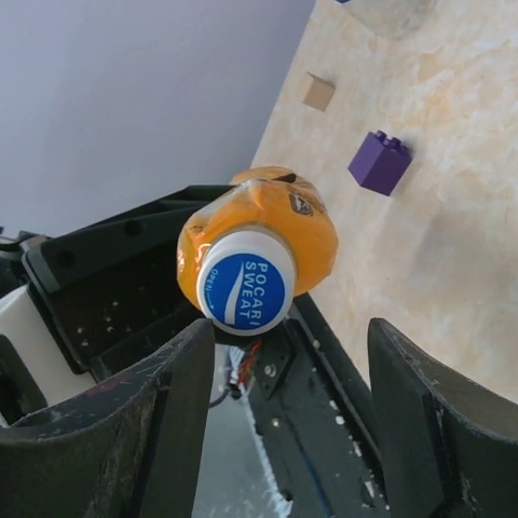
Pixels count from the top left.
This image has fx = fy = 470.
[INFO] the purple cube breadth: 0.04 meters
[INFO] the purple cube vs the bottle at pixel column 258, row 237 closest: The bottle
